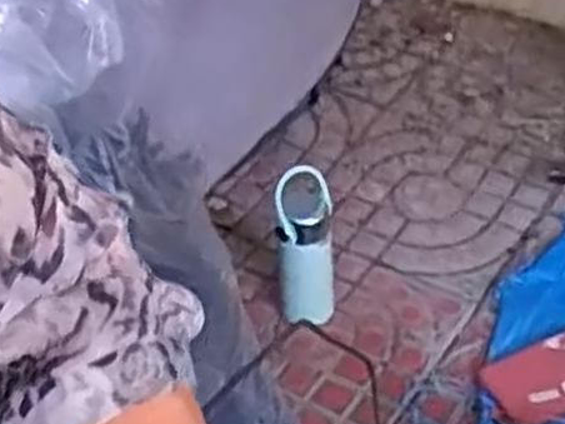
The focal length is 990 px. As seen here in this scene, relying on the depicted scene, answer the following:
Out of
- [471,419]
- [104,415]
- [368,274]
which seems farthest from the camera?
[368,274]

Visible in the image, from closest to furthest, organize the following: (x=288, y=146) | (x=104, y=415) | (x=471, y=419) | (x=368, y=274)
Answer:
(x=104, y=415)
(x=471, y=419)
(x=368, y=274)
(x=288, y=146)

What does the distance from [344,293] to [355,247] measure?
0.087 meters

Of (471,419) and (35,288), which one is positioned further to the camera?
(471,419)

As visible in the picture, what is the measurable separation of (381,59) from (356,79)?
68mm

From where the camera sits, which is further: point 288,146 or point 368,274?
point 288,146

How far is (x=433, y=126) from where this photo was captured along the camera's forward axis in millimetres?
1307

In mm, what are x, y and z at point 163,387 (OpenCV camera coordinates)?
(-41, 60, 337)

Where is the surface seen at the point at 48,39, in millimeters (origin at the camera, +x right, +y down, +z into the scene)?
(-167, -123, 712)

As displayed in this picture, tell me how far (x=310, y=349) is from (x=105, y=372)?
0.675 metres

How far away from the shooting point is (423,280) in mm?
1087

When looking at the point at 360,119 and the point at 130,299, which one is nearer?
the point at 130,299

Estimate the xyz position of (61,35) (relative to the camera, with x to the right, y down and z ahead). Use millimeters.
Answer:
(-158, -126, 716)

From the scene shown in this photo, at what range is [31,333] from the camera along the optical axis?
0.340m

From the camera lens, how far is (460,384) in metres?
0.953

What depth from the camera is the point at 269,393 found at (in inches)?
30.14

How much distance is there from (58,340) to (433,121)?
3.387 feet

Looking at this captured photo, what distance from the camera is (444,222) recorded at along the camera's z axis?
3.821 feet

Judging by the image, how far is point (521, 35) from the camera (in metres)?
1.523

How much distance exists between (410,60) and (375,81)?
6.9 centimetres

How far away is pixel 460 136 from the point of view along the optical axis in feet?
4.209

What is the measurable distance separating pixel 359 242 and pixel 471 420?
29.5 cm

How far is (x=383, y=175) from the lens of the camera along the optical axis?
1.259 metres
